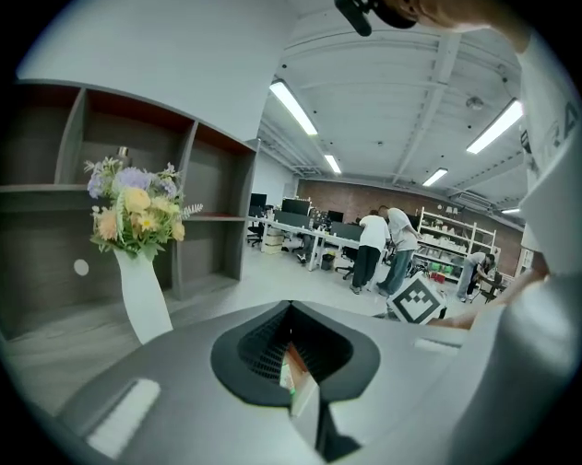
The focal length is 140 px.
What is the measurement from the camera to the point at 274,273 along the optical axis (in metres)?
2.216

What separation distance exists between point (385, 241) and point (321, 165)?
11.203ft

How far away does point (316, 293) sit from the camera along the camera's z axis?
1.853m

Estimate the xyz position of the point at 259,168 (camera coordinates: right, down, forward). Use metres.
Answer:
(-0.923, -1.891, 3.851)

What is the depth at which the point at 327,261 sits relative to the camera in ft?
8.920

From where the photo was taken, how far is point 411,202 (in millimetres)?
3701

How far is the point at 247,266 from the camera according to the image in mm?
2300

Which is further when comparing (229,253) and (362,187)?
(362,187)

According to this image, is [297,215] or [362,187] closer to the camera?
[297,215]

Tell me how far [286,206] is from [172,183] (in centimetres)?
264.0

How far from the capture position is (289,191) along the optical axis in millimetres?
4890

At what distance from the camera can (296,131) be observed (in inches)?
103.86

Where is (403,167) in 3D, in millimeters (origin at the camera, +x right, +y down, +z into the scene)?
(2729, -1588, 2664)

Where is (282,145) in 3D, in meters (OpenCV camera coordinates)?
(-0.216, -2.345, 3.396)

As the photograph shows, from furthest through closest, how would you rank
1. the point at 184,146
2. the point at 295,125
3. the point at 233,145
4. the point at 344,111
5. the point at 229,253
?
the point at 295,125, the point at 344,111, the point at 229,253, the point at 233,145, the point at 184,146

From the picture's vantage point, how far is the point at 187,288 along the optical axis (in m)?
0.416

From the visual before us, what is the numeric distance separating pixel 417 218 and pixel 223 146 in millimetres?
5135

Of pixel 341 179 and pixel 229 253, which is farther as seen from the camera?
pixel 341 179

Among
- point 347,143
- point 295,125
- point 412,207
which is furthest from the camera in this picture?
point 412,207

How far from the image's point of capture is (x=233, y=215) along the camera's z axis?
55.8cm

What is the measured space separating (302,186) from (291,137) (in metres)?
2.301

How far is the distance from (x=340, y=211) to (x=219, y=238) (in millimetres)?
4666

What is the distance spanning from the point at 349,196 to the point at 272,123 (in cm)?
333.2
